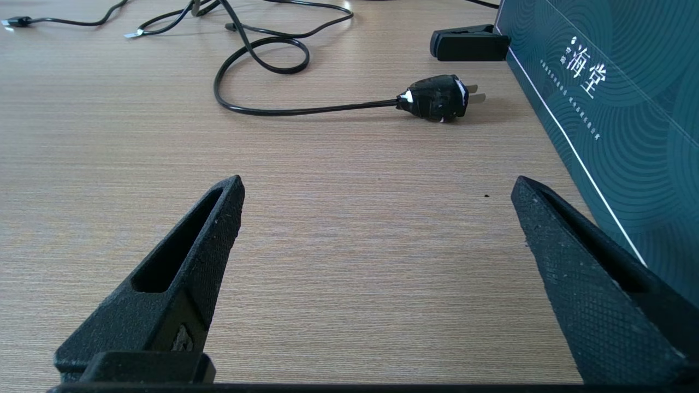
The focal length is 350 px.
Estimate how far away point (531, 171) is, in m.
0.20
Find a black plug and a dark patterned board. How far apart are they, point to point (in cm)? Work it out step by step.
Black plug: at (435, 97), depth ≈ 22.3 cm
Dark patterned board: at (603, 56), depth ≈ 17.1 cm
Difference across the image ≈ 7.1 cm
Depth difference = 22.3 − 17.1 = 5.2 cm
Total distance = √(difference across the image² + depth difference²) = √(7.1² + 5.2²) = 8.8 cm
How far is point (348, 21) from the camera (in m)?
0.38
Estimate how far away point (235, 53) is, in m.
0.31
